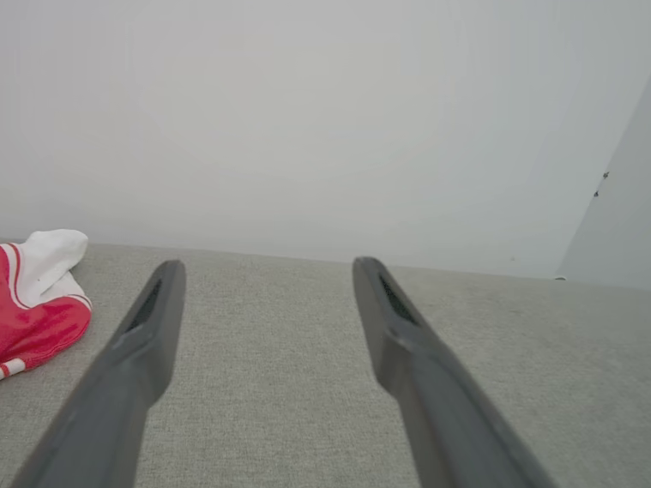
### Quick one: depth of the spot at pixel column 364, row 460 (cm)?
27.0 centimeters.

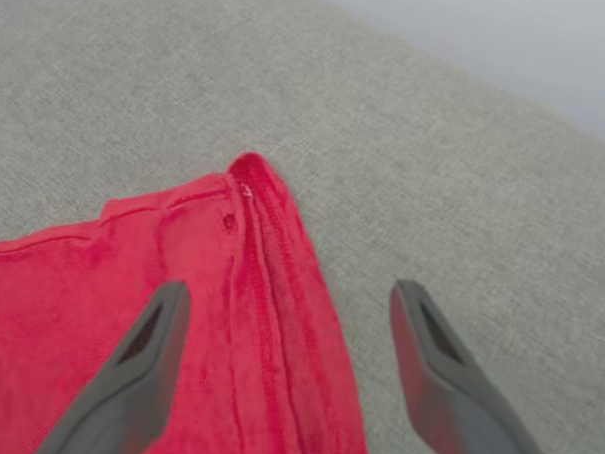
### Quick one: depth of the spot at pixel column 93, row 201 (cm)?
24.8 centimeters.

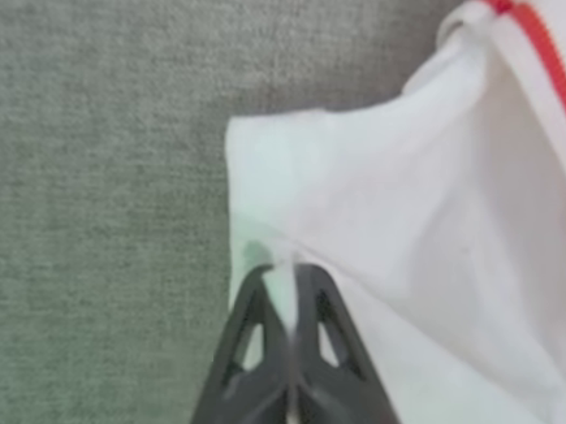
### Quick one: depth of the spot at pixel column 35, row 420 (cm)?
12.3 centimeters.

